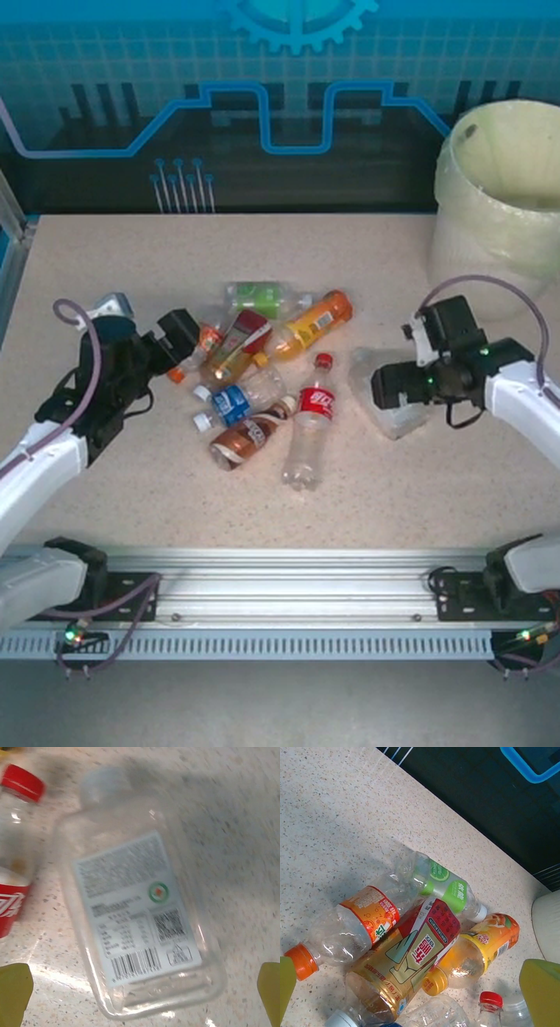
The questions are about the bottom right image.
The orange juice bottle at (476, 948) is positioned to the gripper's right.
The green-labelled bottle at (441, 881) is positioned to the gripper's right.
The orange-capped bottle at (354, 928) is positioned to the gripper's left.
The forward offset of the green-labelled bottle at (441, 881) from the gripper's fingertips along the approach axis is 211 millimetres.
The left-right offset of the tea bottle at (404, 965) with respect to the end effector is 3 millimetres to the left.
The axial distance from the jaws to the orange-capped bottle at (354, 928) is 107 millimetres.
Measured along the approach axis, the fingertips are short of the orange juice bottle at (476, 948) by 162 millimetres.
